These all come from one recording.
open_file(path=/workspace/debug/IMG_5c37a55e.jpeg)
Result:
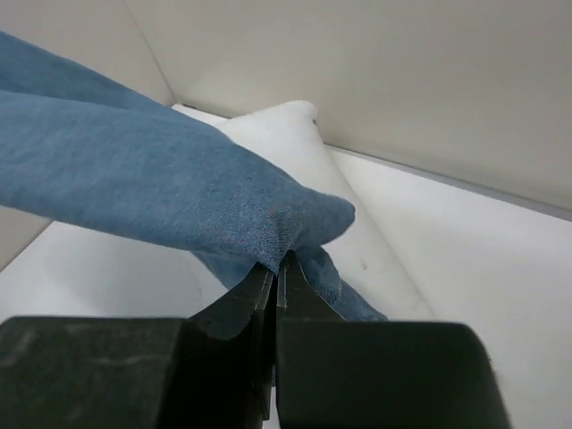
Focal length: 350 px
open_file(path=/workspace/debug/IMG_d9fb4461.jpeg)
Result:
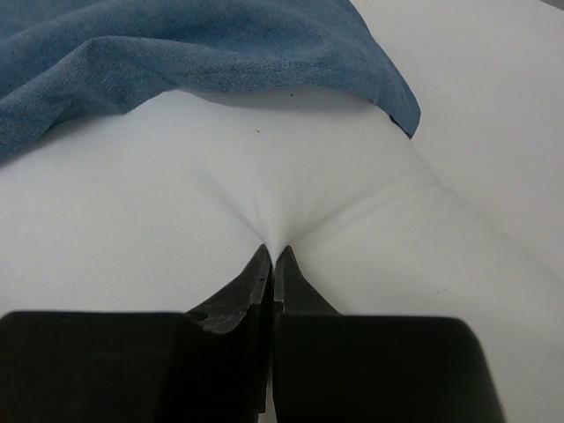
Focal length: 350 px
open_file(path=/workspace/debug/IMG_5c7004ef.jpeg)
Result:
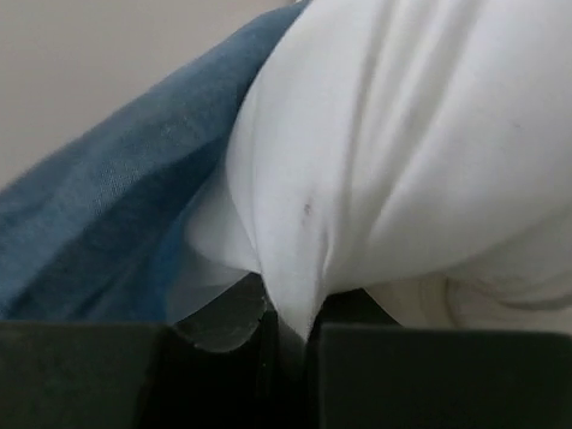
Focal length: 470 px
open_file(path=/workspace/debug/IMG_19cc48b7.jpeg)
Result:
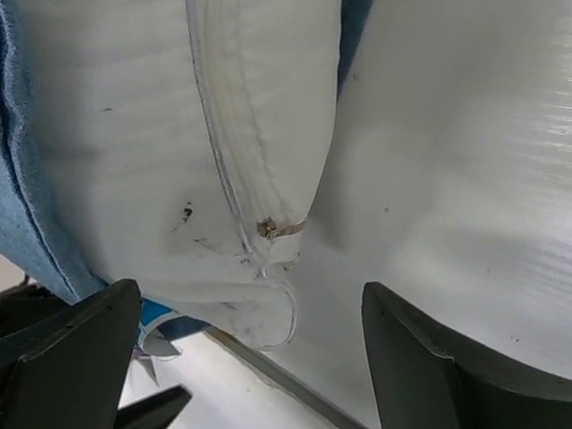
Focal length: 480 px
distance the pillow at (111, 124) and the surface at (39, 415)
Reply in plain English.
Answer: The 3D distance between the pillow at (111, 124) and the surface at (39, 415) comes to 8.9 centimetres.
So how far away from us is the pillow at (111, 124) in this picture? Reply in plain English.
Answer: The image puts the pillow at (111, 124) at a depth of 14.4 centimetres.
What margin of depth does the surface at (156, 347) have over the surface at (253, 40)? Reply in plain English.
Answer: From the camera, the surface at (156, 347) is more distant than the surface at (253, 40) by 8.8 centimetres.
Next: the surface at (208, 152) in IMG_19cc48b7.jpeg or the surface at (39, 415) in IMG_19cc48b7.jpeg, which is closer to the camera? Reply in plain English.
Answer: Of the surface at (208, 152) in IMG_19cc48b7.jpeg and the surface at (39, 415) in IMG_19cc48b7.jpeg, the lower depth value goes to the surface at (39, 415) in IMG_19cc48b7.jpeg.
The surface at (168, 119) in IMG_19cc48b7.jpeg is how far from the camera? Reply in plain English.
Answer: The camera is separated from the surface at (168, 119) in IMG_19cc48b7.jpeg by 15.0 centimetres.
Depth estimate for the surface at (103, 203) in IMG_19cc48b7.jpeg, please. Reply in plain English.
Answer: Measured from the camera, the surface at (103, 203) in IMG_19cc48b7.jpeg is 15.6 centimetres away.
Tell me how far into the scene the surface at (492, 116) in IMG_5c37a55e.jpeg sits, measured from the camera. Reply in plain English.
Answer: The range from the camera to the surface at (492, 116) in IMG_5c37a55e.jpeg is 56.1 centimetres.
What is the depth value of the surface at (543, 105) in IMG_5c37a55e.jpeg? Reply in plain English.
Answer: The distance between the lens and the surface at (543, 105) in IMG_5c37a55e.jpeg is 50.8 centimetres.
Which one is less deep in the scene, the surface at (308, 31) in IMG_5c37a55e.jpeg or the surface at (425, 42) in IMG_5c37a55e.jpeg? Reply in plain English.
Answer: Of the surface at (308, 31) in IMG_5c37a55e.jpeg and the surface at (425, 42) in IMG_5c37a55e.jpeg, the one in front from the camera's view is the surface at (425, 42) in IMG_5c37a55e.jpeg.
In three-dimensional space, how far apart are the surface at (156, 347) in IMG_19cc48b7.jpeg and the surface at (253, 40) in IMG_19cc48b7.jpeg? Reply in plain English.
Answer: Going straight from the surface at (156, 347) in IMG_19cc48b7.jpeg to the surface at (253, 40) in IMG_19cc48b7.jpeg covers 15.8 centimetres.
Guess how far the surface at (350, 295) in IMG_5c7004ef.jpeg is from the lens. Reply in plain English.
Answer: The depth of the surface at (350, 295) in IMG_5c7004ef.jpeg is 9.3 centimetres.
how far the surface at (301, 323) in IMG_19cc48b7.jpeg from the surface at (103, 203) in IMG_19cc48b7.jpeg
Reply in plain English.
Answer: The surface at (103, 203) in IMG_19cc48b7.jpeg lies at a distance from the surface at (301, 323) in IMG_19cc48b7.jpeg of about 16.6 centimetres.
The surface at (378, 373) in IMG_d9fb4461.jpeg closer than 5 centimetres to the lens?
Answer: yep
